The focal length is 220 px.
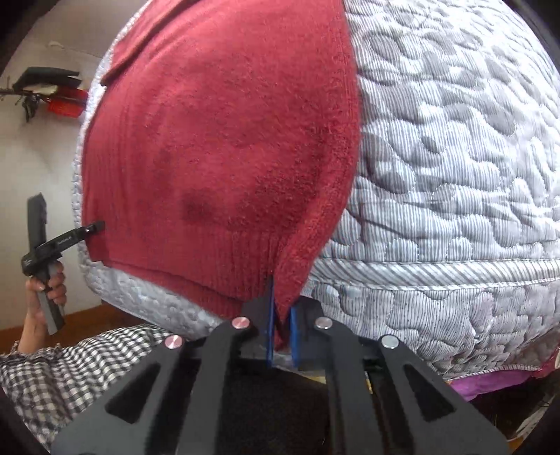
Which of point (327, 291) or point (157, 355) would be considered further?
point (327, 291)

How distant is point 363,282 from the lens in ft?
0.350

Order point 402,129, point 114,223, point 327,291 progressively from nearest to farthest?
point 402,129, point 327,291, point 114,223

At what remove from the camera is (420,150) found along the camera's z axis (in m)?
0.087

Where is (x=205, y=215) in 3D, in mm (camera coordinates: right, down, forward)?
(-47, -9, 129)

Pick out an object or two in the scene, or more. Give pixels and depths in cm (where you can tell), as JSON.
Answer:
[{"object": "quilted mattress", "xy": [455, 168], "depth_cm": 7.9}, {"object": "wall", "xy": [43, 154]}]

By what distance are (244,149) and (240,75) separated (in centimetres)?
5.0

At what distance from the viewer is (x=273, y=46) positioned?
0.093 meters

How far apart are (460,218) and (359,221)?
0.057 meters

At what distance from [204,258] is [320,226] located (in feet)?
0.268

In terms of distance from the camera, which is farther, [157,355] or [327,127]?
[327,127]

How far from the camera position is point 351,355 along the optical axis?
60mm

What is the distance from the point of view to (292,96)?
0.324 feet

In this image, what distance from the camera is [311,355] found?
2.62 inches

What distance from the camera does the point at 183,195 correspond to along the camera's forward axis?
0.132 metres

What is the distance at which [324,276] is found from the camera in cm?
11.6

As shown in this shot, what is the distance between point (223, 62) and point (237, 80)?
0.072 feet

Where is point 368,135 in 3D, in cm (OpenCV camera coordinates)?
(4.7, -5.0, 9.9)
